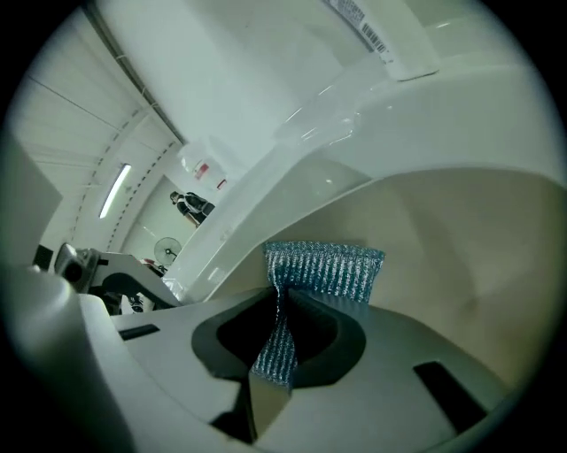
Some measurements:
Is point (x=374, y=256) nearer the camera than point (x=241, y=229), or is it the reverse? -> point (x=374, y=256)
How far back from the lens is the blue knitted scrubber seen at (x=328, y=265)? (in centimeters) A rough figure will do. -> approx. 10 cm
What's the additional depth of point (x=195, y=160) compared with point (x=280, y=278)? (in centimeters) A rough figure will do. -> approx. 88 cm
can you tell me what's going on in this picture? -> A gripper is holding a piece of blue ribbed fabric over a pale, smooth, basin-like surface, with a person and a fan in the background.
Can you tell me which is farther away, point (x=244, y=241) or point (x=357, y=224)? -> point (x=244, y=241)
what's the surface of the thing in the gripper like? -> It has a ribbed, woven-looking texture with a slight shimmer.
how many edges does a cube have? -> 12 edges
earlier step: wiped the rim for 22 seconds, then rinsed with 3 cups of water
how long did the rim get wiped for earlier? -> 22 seconds
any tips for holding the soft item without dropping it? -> pinch it firmly near the middle
